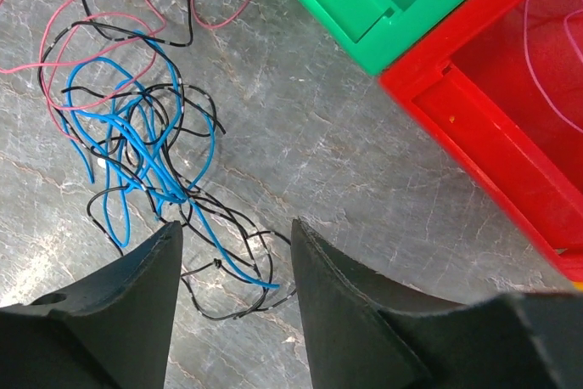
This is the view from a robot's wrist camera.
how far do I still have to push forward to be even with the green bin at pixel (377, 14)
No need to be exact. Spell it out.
six centimetres
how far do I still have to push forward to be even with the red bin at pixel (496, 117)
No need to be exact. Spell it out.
two centimetres
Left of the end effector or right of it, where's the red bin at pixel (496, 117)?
right
